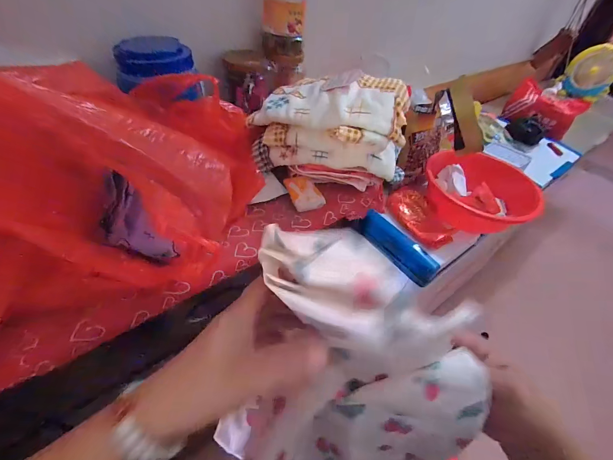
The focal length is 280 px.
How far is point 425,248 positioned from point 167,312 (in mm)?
605

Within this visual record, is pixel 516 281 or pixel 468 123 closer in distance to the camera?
pixel 468 123

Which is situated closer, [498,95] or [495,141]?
[495,141]

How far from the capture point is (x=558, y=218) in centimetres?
203.0

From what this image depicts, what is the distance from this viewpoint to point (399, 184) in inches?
33.72

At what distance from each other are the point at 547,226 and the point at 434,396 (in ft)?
8.133

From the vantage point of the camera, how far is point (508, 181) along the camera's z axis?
82.1 cm

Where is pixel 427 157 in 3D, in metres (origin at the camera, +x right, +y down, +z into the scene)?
(0.363, -0.217, 0.839)

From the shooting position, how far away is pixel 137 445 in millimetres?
165

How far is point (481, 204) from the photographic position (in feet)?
2.607

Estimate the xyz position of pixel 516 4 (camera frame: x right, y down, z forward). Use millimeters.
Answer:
(1017, -1092, 1355)

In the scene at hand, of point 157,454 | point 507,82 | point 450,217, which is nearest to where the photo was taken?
point 157,454

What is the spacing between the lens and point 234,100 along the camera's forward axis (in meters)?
0.625

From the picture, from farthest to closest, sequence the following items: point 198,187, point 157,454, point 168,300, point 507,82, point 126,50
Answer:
1. point 507,82
2. point 126,50
3. point 168,300
4. point 198,187
5. point 157,454

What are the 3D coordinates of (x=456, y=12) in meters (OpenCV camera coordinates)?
(0.752, -1.087, 1.402)

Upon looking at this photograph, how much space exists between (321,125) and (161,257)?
31.8 cm

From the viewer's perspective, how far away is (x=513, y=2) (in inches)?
53.13

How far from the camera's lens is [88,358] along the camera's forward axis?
34.5 centimetres

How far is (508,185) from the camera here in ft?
2.768

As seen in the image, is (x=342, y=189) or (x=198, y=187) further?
(x=342, y=189)

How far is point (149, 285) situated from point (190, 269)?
0.055 meters

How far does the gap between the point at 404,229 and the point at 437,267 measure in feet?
0.423

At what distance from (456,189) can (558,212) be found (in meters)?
1.815
